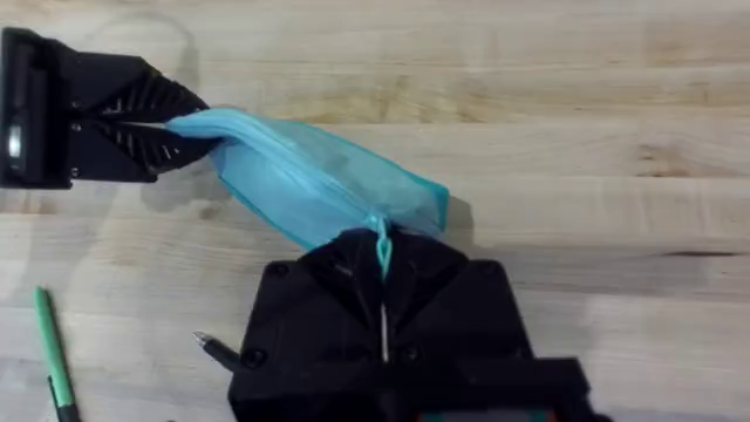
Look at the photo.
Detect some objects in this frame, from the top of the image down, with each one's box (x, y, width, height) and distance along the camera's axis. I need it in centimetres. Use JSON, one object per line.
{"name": "green pen", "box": [34, 287, 46, 135], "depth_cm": 37.8}
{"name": "black pen", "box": [193, 332, 51, 41], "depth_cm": 35.8}

